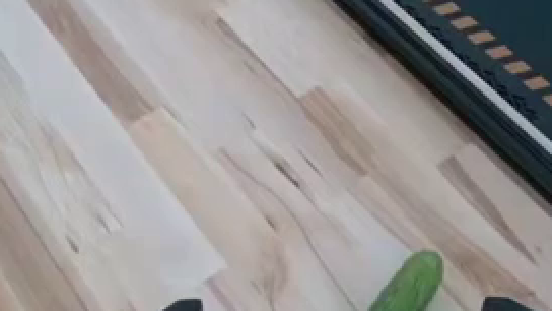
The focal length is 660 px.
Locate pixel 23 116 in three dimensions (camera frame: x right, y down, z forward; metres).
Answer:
(-0.204, -0.030, 0.543)

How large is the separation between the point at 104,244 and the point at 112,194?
0.141 ft

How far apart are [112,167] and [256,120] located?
120 millimetres

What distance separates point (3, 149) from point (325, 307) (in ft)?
0.922

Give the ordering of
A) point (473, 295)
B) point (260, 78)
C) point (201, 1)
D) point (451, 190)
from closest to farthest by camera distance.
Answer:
point (473, 295)
point (451, 190)
point (260, 78)
point (201, 1)

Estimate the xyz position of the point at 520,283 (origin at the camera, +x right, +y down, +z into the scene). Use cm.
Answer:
(17.4, 9.1, 46.2)

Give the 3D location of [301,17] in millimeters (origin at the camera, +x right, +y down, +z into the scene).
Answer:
(23, -122, 612)

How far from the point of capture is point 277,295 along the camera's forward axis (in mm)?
455

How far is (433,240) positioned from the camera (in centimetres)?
48.3

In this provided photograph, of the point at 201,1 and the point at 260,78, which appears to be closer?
the point at 260,78

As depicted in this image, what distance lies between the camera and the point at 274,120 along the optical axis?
21.40 inches

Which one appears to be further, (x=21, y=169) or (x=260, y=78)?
(x=260, y=78)

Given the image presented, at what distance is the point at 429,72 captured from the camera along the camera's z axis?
560 millimetres

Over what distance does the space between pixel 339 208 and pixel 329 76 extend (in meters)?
0.130

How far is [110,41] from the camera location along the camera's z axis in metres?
0.592

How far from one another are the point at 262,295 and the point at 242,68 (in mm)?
211

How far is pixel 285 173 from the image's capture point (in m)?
0.514

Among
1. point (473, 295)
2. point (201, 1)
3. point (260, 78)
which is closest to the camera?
point (473, 295)

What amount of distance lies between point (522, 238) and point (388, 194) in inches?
4.08

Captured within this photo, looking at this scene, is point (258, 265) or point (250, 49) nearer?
point (258, 265)

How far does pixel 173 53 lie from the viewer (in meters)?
0.585

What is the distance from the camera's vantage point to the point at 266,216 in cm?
49.2

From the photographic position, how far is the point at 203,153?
52.4cm
